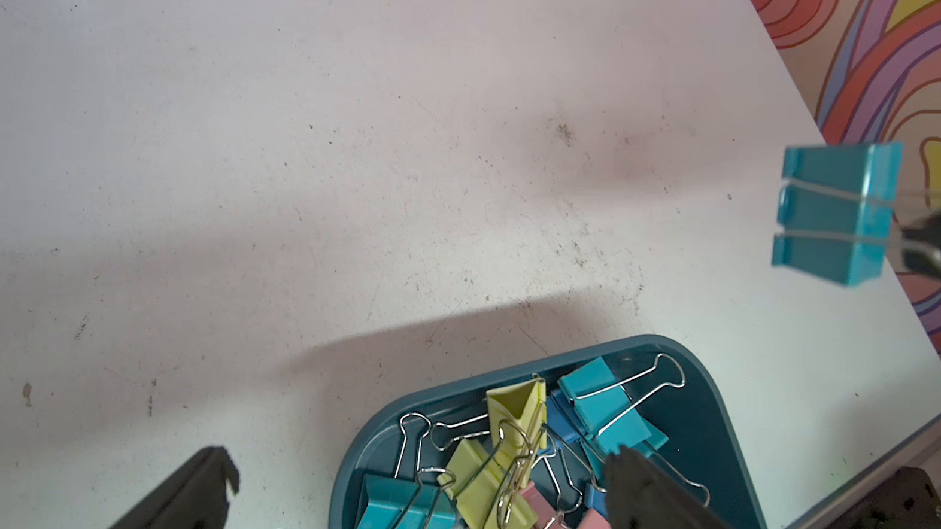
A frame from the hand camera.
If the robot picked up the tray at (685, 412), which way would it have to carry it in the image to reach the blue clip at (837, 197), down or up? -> up
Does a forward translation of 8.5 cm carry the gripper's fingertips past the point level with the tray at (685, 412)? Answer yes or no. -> No
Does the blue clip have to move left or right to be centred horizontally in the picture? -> left
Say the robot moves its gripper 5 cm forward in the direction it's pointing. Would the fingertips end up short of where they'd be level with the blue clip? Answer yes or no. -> Yes
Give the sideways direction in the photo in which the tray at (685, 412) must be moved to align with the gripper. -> left
